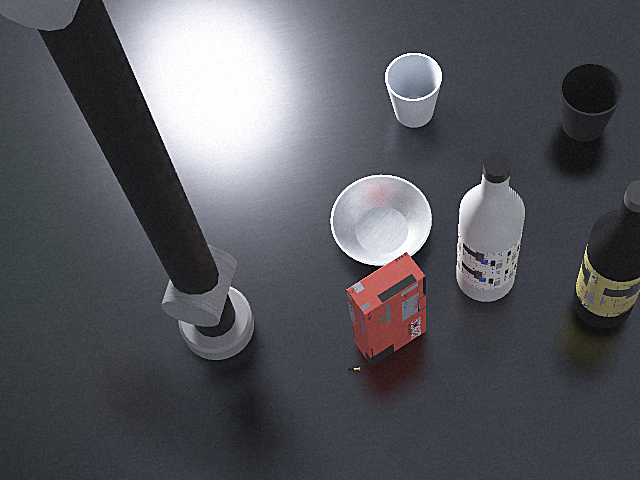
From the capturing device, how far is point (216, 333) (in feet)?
4.86

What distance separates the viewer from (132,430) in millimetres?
1483

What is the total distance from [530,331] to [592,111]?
0.34 meters

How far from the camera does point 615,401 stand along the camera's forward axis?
4.742 ft

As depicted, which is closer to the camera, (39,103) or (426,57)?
(426,57)

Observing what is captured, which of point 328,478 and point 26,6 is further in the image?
point 328,478

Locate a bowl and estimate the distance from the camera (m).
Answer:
(380, 219), 1.575 m

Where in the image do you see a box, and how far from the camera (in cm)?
(388,308), 135.8 cm

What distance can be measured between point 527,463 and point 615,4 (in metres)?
0.69

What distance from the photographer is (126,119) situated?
1.02 meters

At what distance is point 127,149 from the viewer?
41.61 inches

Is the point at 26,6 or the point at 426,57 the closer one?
the point at 26,6

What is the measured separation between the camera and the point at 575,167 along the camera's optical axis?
5.208 feet

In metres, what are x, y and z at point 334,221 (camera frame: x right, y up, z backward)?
(0.019, 0.025, -1.548)

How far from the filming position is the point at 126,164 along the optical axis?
108.1 centimetres

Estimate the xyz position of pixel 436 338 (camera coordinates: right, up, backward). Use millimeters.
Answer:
(150, -126, -1500)

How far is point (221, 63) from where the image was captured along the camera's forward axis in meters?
1.71

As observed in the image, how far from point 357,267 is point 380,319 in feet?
0.62

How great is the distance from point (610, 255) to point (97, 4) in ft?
2.23
